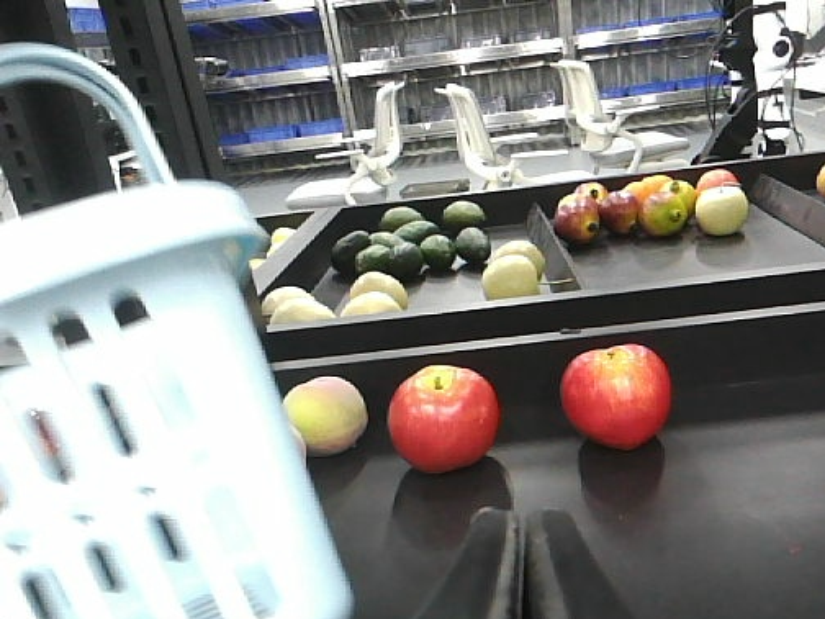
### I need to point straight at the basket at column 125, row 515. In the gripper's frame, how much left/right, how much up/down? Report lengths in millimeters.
Left 130 millimeters, down 73 millimeters.

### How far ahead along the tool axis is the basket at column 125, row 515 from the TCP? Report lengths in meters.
0.139 meters.

